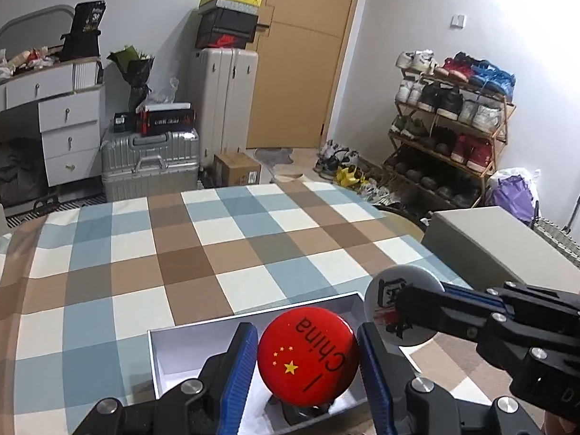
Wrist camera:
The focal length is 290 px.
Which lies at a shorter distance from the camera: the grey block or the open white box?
the open white box
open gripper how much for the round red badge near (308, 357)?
1.7 in
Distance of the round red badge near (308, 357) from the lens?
4.4 in
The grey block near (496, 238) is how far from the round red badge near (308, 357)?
20.9 in
